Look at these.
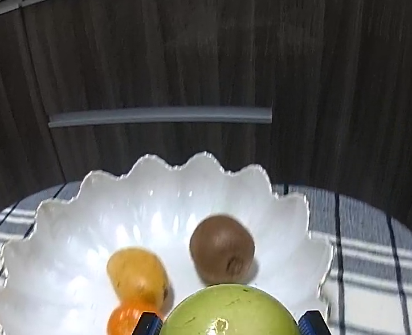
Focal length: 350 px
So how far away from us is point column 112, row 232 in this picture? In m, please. about 0.363 m
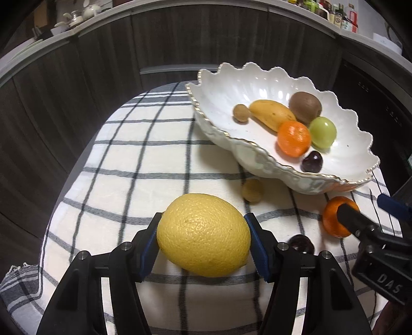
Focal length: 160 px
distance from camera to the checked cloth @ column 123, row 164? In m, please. about 0.184 m
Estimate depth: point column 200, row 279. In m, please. about 0.111 m
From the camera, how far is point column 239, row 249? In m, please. about 0.080 m
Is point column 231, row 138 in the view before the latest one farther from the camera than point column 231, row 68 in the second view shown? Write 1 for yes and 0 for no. 1
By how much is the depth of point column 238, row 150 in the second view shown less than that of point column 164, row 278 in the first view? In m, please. 0.162 m
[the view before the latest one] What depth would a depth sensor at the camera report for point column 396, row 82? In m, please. about 0.687 m
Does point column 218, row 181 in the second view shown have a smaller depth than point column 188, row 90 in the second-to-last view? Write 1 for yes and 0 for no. 1
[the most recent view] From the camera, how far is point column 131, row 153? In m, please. about 0.196 m
